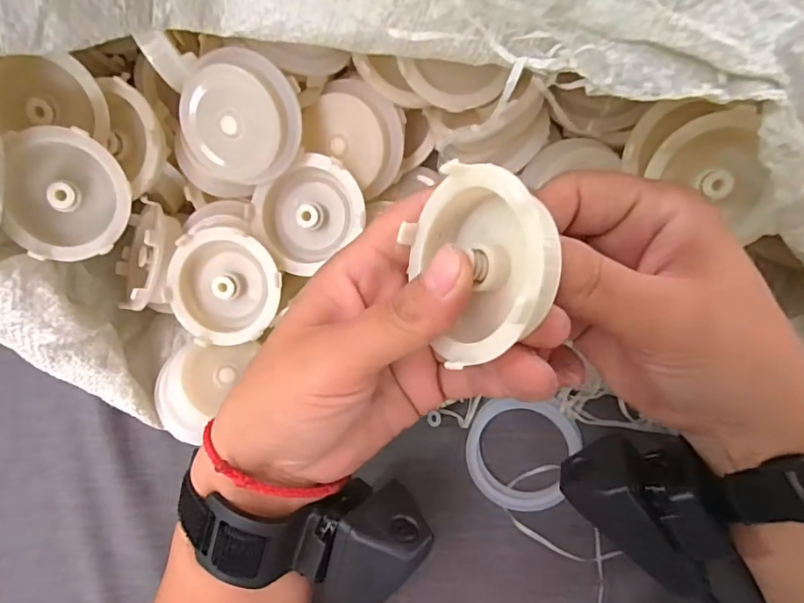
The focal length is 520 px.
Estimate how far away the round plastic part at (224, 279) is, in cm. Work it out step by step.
Endpoints: (224, 226), (224, 345)
Physical size ≈ 6.1 cm
Size in the image = 345 - 226 = 119 px
Depth = focal length * physical size / size in the image = 520 * 6.1 / 119 = 26.7 cm
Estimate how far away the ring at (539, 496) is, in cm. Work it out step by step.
Endpoints: (465, 446), (582, 446)
Physical size ≈ 6.1 cm
Size in the image = 582 - 465 = 117 px
Depth = focal length * physical size / size in the image = 520 * 6.1 / 117 = 27.1 cm
